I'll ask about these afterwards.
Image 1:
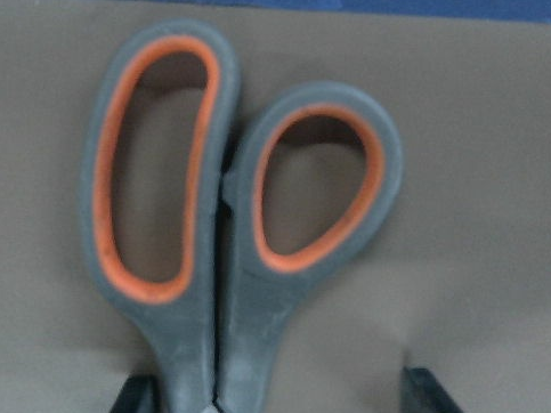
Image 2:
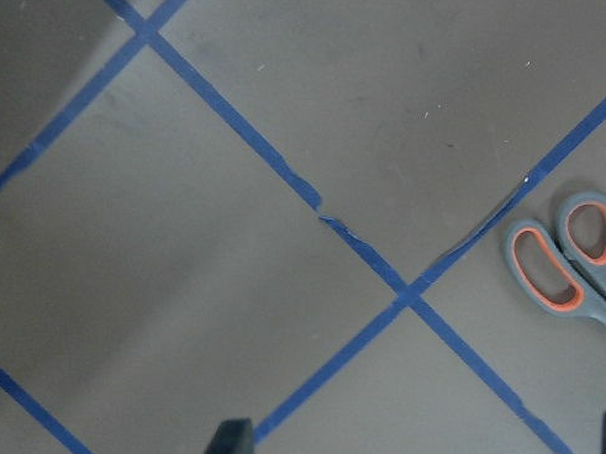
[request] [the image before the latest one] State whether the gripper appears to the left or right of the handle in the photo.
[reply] Right
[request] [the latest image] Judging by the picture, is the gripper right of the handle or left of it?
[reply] Left
